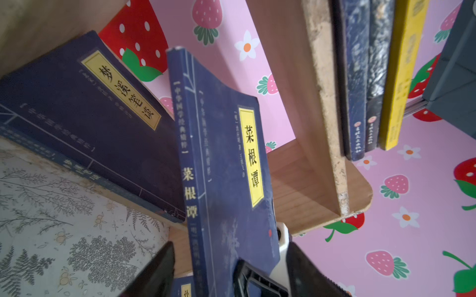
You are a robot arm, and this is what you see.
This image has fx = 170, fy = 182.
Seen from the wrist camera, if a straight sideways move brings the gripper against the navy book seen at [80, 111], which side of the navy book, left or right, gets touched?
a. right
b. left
a

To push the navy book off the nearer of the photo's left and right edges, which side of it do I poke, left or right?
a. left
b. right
b

